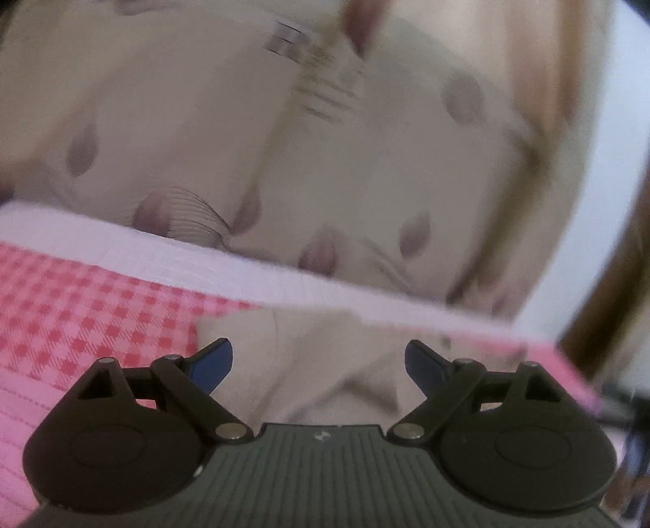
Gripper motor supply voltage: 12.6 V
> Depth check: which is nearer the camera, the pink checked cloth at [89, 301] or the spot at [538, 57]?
the pink checked cloth at [89, 301]
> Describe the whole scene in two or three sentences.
A crumpled beige cloth lies on a pink surface that is partly checked, with a white border behind it. Pale patterned fabric with leaf-like shapes hangs in the background. The dark jaws of a gripper with blue pads reach in from the bottom of the view.
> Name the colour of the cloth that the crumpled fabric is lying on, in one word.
Pink
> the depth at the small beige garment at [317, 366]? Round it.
27 cm
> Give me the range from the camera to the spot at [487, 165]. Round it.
42 cm
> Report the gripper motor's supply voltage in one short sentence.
The gripper motor's supply voltage is 12.6 V.
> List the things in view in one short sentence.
There is a crumpled beige cloth, a pink checked cloth, a patterned curtain-like fabric and a dark gripper.
